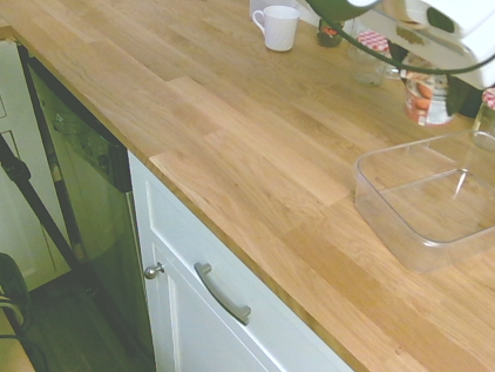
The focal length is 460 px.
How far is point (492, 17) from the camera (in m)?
0.44
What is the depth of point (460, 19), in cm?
42.5
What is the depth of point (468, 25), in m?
0.42
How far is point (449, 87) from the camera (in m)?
0.56
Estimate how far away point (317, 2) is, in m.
0.39
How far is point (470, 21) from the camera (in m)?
0.42
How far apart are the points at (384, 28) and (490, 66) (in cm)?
15.2
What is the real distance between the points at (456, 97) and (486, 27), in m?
0.13
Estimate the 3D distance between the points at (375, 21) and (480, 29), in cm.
15.9
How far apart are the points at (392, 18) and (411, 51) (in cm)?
7.5
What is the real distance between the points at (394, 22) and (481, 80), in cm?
12.4
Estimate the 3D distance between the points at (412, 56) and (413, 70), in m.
0.03
